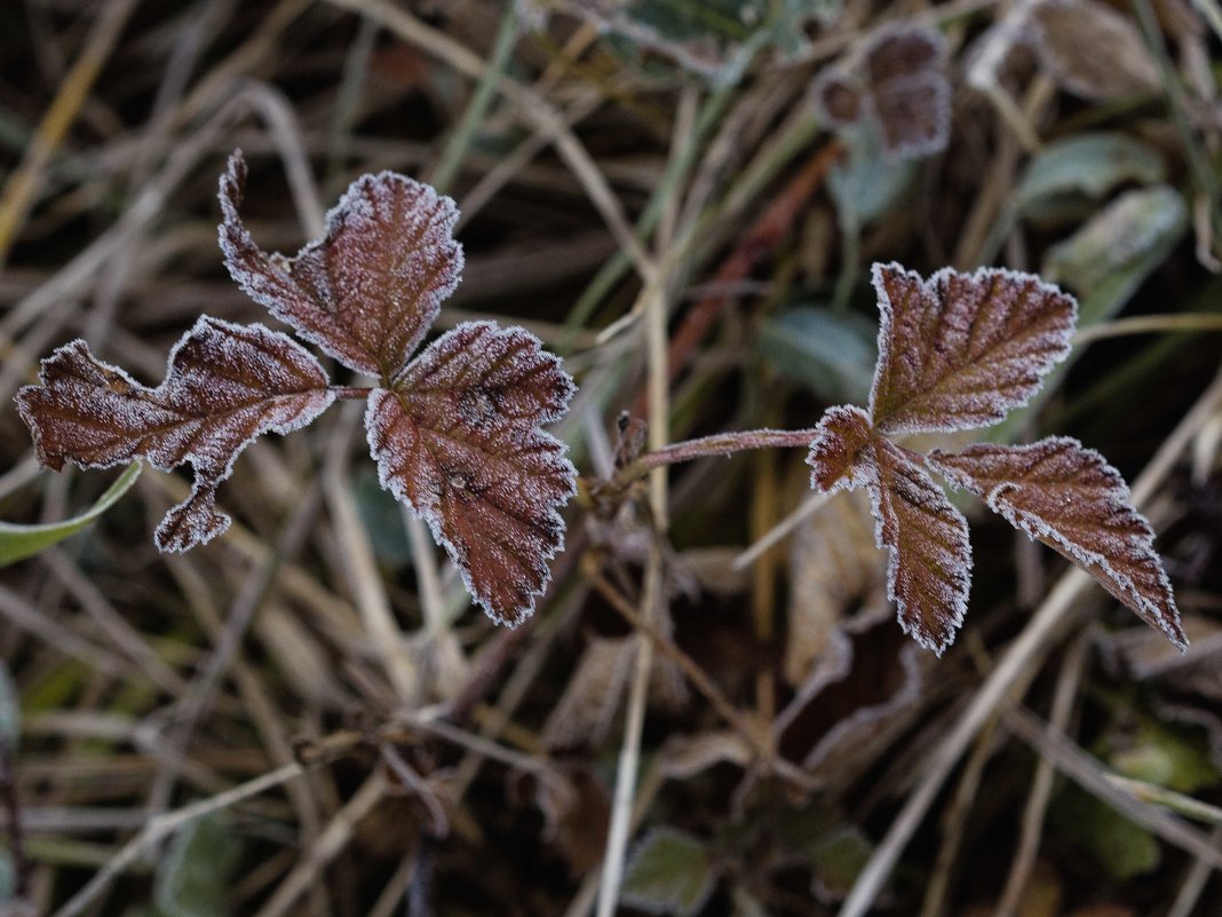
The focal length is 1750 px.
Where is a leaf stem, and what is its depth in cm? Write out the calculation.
Position in the image: (714, 449)
Endpoints: (621, 468), (814, 432)
Apparent span = √((814 − 621)² + (468 − 432)²) = 196 px
True span ≈ 2.6 cm
Distance = focal length × true span ÷ apparent span = 1750 × 2.6 ÷ 196 = 23.2 cm
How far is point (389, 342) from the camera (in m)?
0.223
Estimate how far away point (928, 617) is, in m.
0.213
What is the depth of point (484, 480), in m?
0.217
